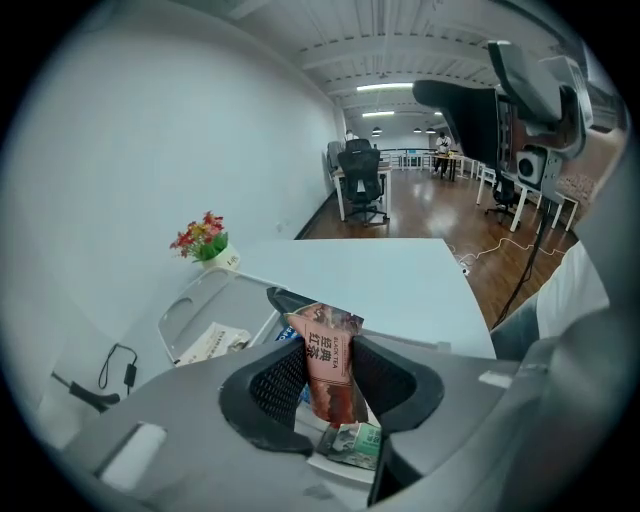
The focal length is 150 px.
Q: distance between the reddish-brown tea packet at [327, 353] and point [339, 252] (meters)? 0.343 m
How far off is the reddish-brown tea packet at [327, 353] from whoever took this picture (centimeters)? 9.5 cm
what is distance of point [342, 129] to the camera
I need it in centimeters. 382.1 cm
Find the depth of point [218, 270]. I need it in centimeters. 31.1 cm
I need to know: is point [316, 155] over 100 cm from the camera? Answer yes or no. yes
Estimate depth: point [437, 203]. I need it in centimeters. 236.4 cm
